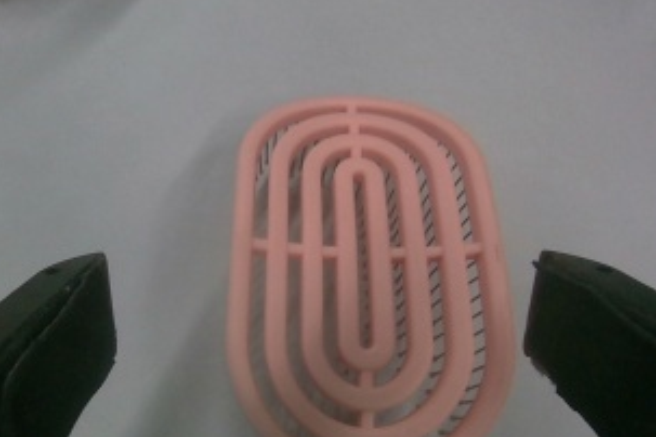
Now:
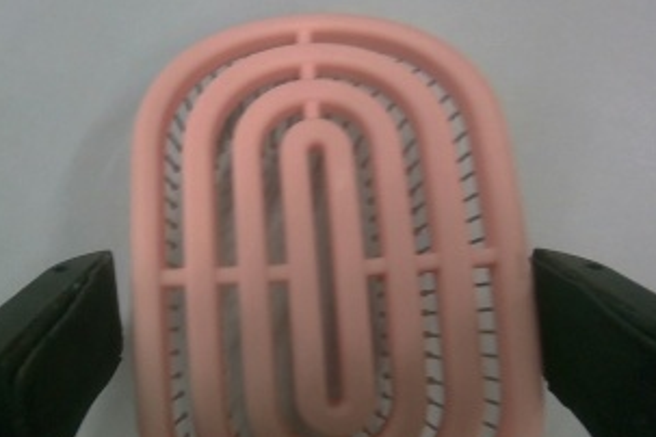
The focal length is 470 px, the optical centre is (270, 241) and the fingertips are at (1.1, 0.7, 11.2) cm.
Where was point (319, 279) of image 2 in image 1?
[358, 257]
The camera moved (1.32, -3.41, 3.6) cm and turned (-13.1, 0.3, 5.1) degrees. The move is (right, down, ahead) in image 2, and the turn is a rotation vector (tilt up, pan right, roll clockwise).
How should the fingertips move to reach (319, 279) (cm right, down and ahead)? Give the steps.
Match in image 1: (358, 257)
Lens distortion: small
Without the rotation = (358, 257) rotated by (13.1, -0.3, -5.1) degrees = (353, 141)
Parallax in y = 141 - 279 = -138 px
Pixels from centre = 141 - 241 = -100 px
Depth = (focal length · move down - pixels from centre · move ahead) / parallax = (470 · (-3.41) - (-100) · 3.6) / (-138) = (-1602.7 - (-360)) / (-138) = -1242.7 / (-138) = 9.0 cm
Right of the camera = (x - centre x) · depth / focal length = (319 - 270) · 9.0 / 470 = 0.9 cm
Down from the camera = (y - centre y) · depth / focal length = (279 - 241) · 9.0 / 470 = 0.7 cm
Offset = (right, down, depth) - fingertips = (0.9, 0.7, 9.0) - (1.1, 0.7, 11.2) = (-0.2, 0.0, -2.2) cm
Is that point where the fingertips would close? yes
